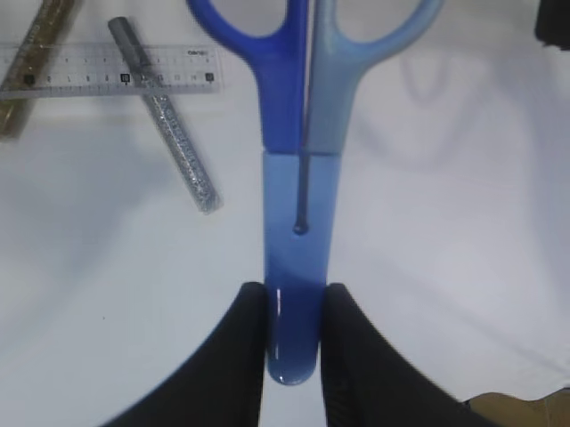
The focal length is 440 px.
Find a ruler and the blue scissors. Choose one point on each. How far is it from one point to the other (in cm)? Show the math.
Ruler: pixel (80, 70), depth ≈ 25.6 cm
Blue scissors: pixel (304, 149), depth ≈ 9.5 cm
Offset in the image plane ≈ 13.8 cm
Depth offset = 25.6 − 9.5 = 16.1 cm
Straight-line distance = √(offset in the image plane² + depth offset²) = √(13.8² + 16.1²) = 21.2 cm
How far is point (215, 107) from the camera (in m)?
0.292
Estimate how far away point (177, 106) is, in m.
0.284
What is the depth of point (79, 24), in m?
0.268
